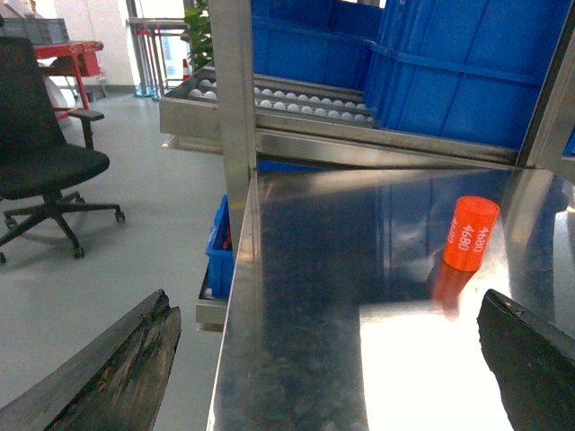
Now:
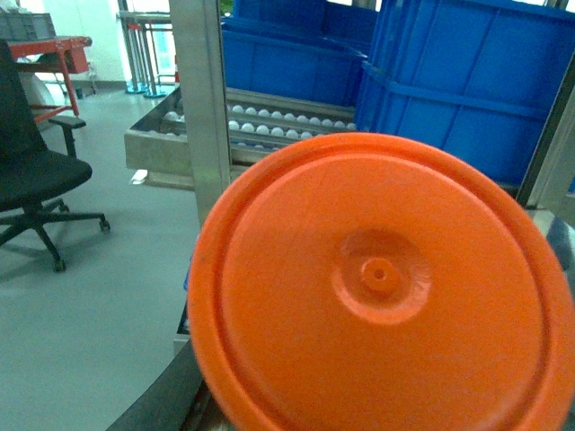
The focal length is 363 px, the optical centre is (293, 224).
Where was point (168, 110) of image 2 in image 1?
[192, 88]
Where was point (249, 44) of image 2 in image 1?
[264, 31]
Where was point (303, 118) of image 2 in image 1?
[315, 98]
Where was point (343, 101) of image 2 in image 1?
[352, 85]
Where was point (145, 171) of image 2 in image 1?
[174, 139]
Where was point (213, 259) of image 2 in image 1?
moved
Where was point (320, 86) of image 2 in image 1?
[330, 71]
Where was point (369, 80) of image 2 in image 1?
[378, 58]
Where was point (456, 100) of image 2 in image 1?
[460, 68]
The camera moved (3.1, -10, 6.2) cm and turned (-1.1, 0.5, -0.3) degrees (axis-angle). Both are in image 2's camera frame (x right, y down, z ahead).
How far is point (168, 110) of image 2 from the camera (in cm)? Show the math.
Same point in image 1: (192, 88)
Lens distortion: small
With the camera's turn undone = (192, 88) rotated by (1.1, -0.5, 0.3) degrees = (189, 79)
Shift in y = 79 − 110 = -31 px
Pixels from centre = 79 − 224 = -145 px
Depth = (focal length × move down − pixels from centre × move ahead) / shift = (363 × (-10) − (-145) × 6.2) / (-31) = (-3630 − (-899)) / (-31) = -2731 / (-31) = 88.1 cm
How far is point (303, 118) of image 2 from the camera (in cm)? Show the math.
Same point in image 1: (315, 98)
Lens distortion: small
With the camera's turn undone = (315, 98) rotated by (1.1, -0.5, 0.3) degrees = (313, 90)
Shift in y = 90 − 118 = -28 px
Pixels from centre = 90 − 224 = -134 px
Depth = (focal length × move down − pixels from centre × move ahead) / shift = (363 × (-10) − (-134) × 6.2) / (-28) = (-3630 − (-830.8)) / (-28) = -2799.2 / (-28) = 100.0 cm
